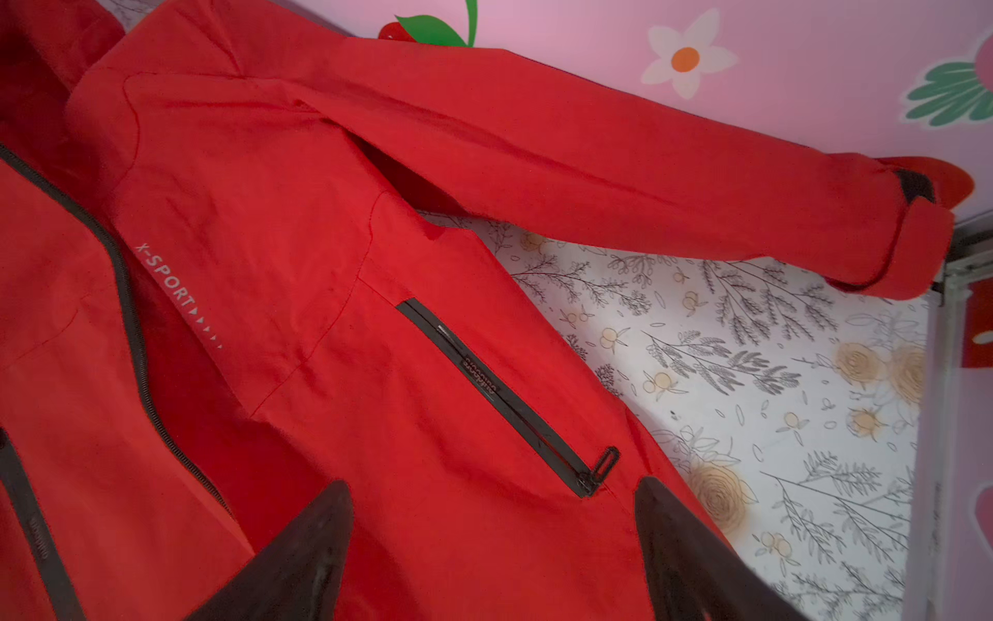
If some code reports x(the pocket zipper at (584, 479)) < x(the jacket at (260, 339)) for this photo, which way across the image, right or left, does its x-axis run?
left
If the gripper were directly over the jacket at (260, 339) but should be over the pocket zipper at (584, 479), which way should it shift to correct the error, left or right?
right
